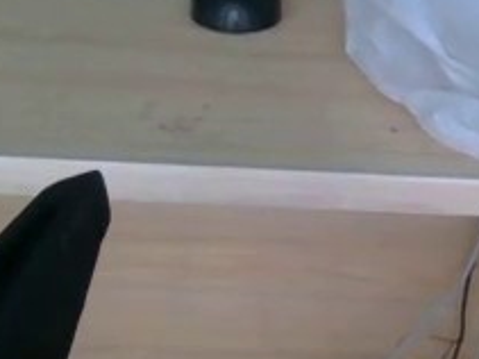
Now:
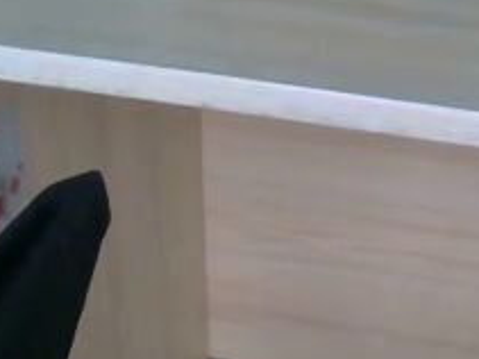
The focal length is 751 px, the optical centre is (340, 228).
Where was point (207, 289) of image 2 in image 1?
out of view
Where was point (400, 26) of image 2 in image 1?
out of view
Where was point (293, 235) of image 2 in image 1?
hidden
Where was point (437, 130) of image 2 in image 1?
out of view
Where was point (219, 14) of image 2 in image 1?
out of view
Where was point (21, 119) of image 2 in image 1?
out of view
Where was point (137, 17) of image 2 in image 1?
out of view
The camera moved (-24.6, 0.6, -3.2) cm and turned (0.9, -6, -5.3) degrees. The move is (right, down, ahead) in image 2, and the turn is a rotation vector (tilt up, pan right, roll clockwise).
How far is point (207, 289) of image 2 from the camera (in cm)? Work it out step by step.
In image 1: out of view, so can't triangulate
Depth: about 107.6 cm
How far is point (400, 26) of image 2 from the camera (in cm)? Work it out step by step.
In image 1: out of view, so can't triangulate
Depth: about 42.5 cm
